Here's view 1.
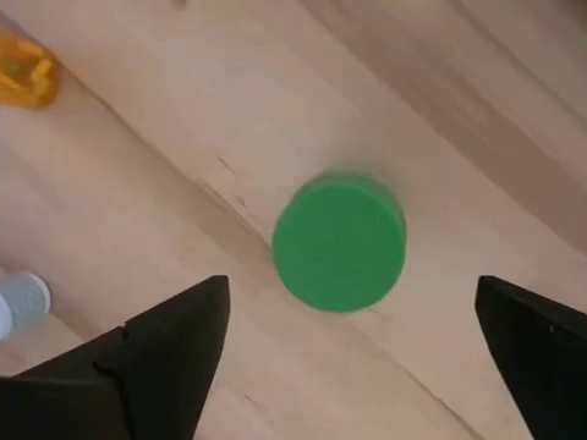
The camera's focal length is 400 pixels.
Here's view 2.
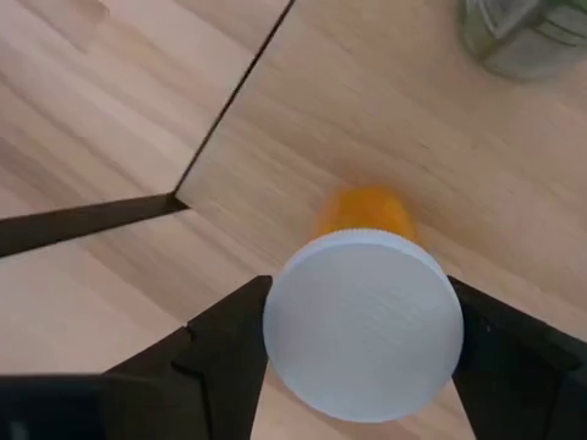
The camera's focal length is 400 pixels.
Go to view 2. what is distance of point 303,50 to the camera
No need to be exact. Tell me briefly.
Point 303,50 sits 16 cm from the camera.

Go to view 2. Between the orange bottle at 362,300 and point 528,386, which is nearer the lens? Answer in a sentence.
For point 528,386 versus the orange bottle at 362,300, closer to the camera is point 528,386.

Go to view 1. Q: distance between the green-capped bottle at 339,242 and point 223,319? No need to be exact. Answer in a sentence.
The direct distance between the green-capped bottle at 339,242 and point 223,319 works out to 5 cm.

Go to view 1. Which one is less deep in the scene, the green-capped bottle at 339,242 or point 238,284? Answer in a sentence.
Looking at the green-capped bottle at 339,242 and point 238,284, what sits nearer the lens is the green-capped bottle at 339,242.

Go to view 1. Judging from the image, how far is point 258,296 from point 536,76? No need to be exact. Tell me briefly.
The distance of point 258,296 from point 536,76 is about 19 cm.

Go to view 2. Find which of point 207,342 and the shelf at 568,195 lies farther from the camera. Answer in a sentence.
Of the two, point 207,342 and the shelf at 568,195, the farther is the shelf at 568,195.

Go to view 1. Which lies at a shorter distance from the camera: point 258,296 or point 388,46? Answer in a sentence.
Out of point 258,296 and point 388,46, closest to the camera is point 388,46.

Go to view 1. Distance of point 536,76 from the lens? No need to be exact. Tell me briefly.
The camera depth at point 536,76 is 19 cm.

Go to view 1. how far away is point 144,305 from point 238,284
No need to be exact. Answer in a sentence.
The segment joining point 238,284 and point 144,305 has a length of 7 cm.

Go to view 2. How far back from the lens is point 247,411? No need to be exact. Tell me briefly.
In camera coordinates, point 247,411 has a depth of 8 cm.

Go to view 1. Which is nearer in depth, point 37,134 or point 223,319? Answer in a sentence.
Of point 37,134 and point 223,319, nearest the camera position is point 223,319.

